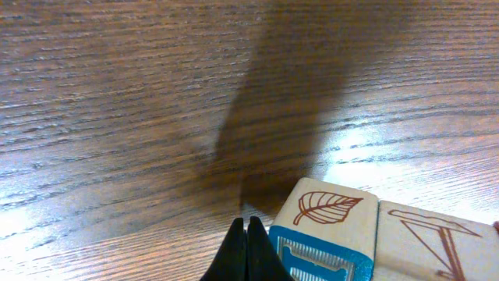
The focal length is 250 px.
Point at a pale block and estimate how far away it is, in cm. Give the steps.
Pixel: (323, 229)
Endpoints: (271, 226), (375, 235)
Apparent span = √((375 − 271)² + (235 − 226)²) = 104 px
True span ≈ 3.2 cm
Distance from the camera = focal length × true span / apparent span = 250 × 3.2 / 104 = 7.7 cm
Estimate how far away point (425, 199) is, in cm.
13.8
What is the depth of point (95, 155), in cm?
7.5
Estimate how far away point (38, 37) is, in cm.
6.1
